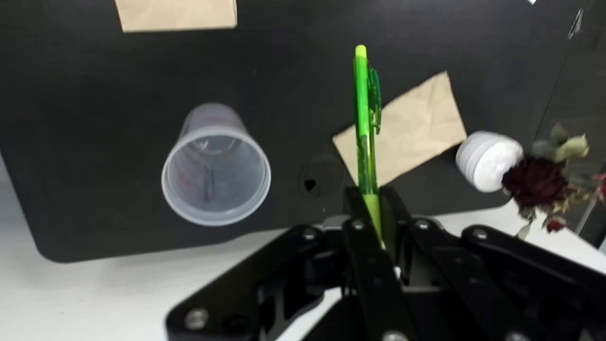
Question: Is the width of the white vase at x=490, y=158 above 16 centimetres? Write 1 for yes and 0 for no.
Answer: 0

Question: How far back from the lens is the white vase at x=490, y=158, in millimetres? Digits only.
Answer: 478

